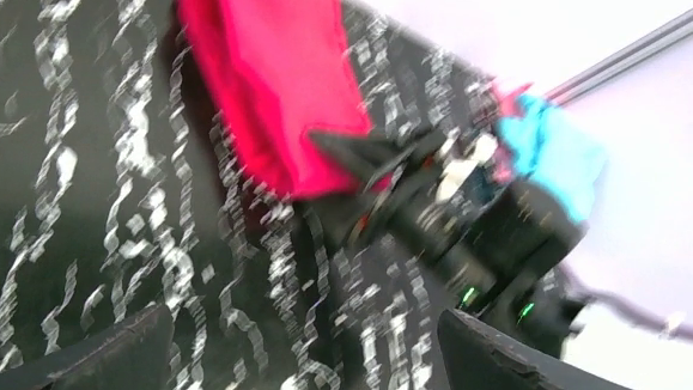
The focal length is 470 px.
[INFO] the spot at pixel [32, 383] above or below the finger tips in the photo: below
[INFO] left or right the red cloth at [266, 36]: left
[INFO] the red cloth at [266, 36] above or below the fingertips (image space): above
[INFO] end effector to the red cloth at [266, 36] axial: 13.8 inches
